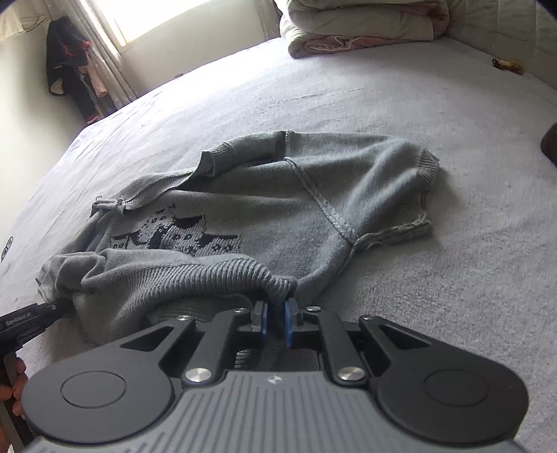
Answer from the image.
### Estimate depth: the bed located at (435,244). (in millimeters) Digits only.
172

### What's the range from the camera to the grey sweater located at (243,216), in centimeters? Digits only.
25.0

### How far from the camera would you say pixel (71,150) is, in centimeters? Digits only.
111.7

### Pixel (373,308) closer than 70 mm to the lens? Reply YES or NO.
NO

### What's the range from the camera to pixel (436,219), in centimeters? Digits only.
18.4

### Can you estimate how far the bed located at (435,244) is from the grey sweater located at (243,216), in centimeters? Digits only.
17.4

